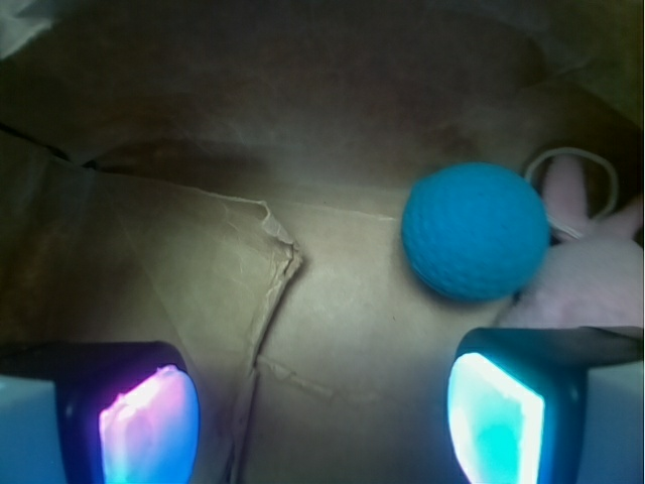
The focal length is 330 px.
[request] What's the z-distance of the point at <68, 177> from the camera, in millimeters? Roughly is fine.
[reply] 124 millimetres
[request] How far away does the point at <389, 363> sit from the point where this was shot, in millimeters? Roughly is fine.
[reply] 108 millimetres
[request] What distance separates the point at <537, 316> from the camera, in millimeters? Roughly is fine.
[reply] 86 millimetres
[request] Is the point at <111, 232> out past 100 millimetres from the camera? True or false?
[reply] True
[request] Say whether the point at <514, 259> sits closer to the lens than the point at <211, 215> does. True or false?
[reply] True
